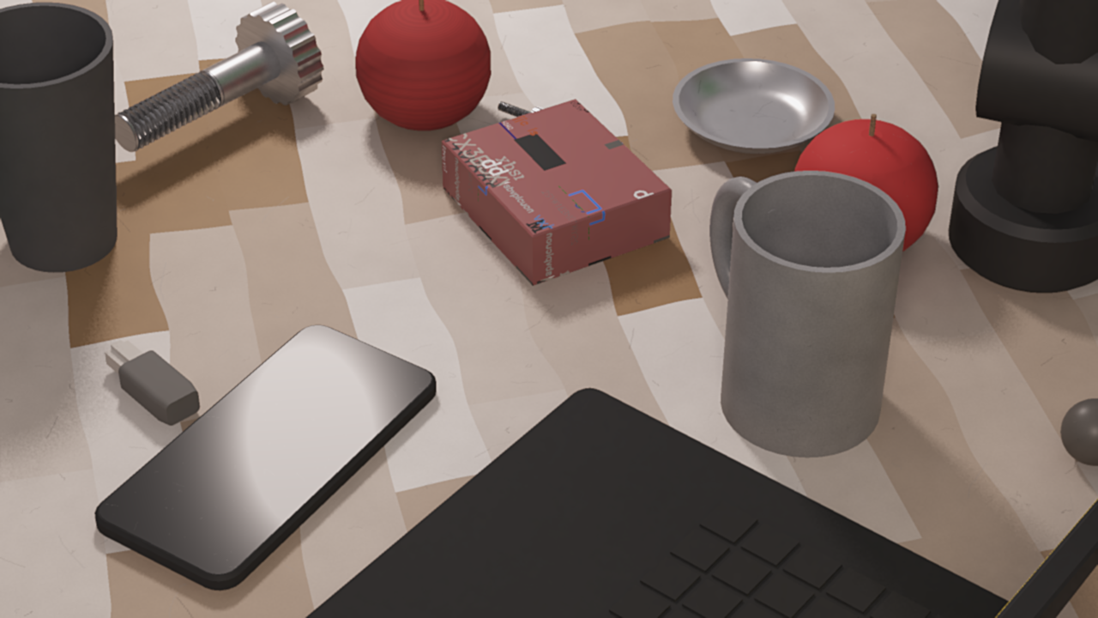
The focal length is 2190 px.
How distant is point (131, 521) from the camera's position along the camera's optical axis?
838 millimetres

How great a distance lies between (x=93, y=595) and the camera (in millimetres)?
819

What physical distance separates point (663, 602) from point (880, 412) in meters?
0.153

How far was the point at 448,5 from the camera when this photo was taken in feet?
3.410

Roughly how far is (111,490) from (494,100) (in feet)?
1.034

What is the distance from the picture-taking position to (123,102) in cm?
107.8

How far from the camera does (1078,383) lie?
0.918 metres

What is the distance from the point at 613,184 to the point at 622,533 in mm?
205

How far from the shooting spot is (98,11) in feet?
3.755

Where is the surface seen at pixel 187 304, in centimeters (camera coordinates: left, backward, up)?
(15.8, -95.5, 0.2)

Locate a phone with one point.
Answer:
(265, 457)

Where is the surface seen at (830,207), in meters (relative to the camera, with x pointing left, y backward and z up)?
(-0.113, -0.879, 0.041)

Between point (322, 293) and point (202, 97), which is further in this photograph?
point (202, 97)

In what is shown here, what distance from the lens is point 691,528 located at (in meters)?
0.832

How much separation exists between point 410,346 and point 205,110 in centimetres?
18.4

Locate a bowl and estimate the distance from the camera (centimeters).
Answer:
[753, 105], 107.3 centimeters

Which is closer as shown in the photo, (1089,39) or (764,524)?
(764,524)

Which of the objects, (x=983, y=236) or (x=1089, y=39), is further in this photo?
(x=983, y=236)

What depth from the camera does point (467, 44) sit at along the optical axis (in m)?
1.028
